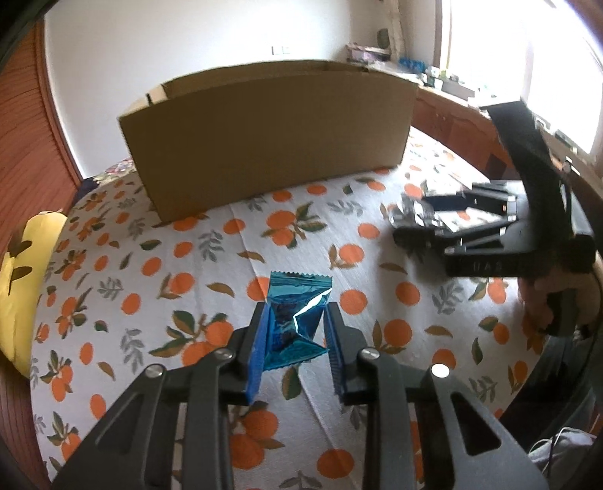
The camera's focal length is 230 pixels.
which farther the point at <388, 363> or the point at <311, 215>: the point at <311, 215>
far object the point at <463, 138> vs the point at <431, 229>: the point at <463, 138>
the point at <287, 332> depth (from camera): 110 mm
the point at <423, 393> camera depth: 60 mm
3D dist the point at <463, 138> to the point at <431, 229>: 1373 mm
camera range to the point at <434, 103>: 1101 mm
